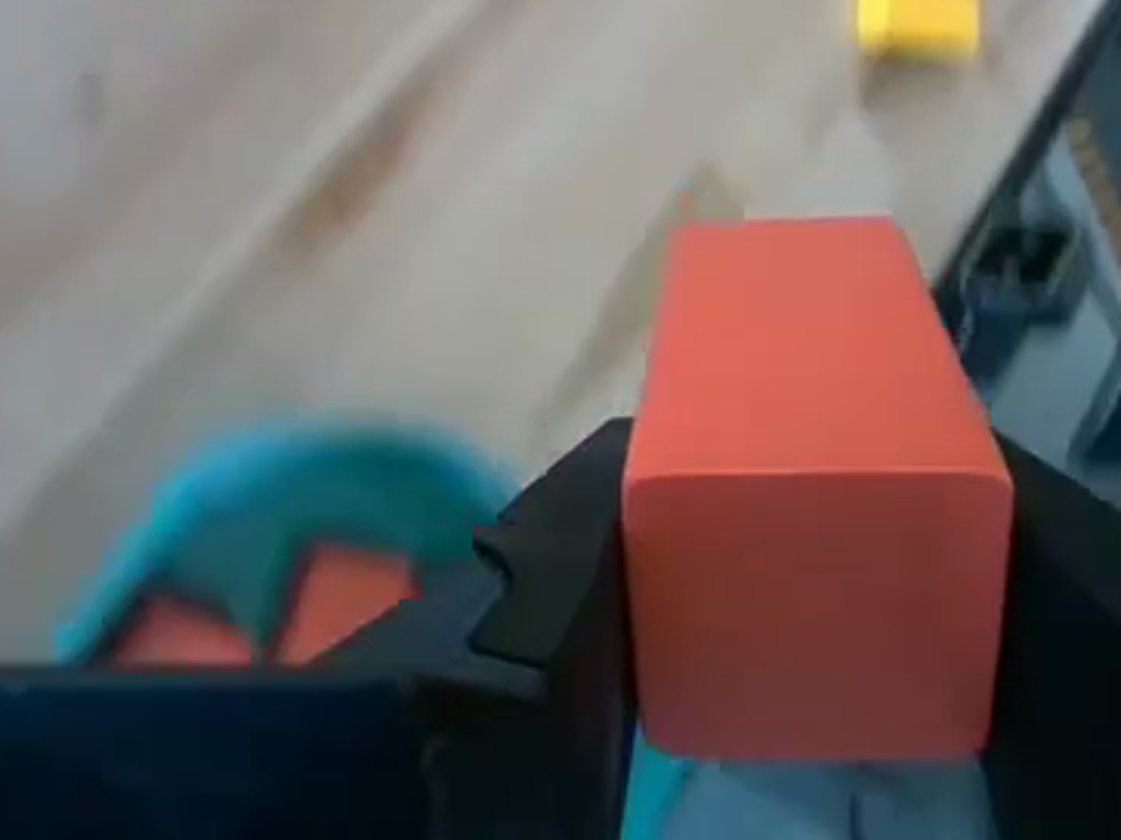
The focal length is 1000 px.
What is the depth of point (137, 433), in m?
0.251
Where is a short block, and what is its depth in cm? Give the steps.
Location: (810, 486)
Opposite edges: (622, 487), (1011, 487)
Size in the image = 1011 - 622 = 389 px
Actual size: about 3.0 cm
Depth = focal length * actual size / size in the image = 1000 * 3.0 / 389 = 7.7 cm
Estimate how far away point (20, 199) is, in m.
0.230
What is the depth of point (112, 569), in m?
0.249
